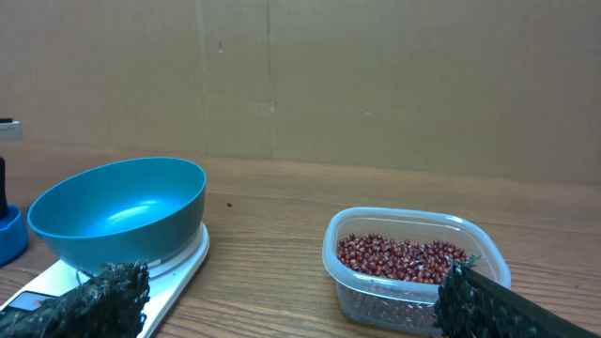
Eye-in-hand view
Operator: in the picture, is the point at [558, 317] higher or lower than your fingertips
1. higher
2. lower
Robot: 2.
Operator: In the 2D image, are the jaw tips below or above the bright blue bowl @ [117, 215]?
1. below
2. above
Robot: 1.
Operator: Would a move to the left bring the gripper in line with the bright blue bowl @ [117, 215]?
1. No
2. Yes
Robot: 2.
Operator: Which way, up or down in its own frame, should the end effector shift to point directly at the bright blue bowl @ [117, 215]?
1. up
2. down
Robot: 2.
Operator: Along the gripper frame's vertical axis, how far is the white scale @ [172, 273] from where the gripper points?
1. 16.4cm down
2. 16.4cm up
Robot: 1.
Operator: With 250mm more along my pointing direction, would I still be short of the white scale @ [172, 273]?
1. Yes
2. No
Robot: 2.
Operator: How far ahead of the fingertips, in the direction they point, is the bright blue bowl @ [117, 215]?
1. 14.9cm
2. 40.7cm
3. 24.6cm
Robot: 3.
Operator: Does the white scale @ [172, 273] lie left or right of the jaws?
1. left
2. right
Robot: 1.
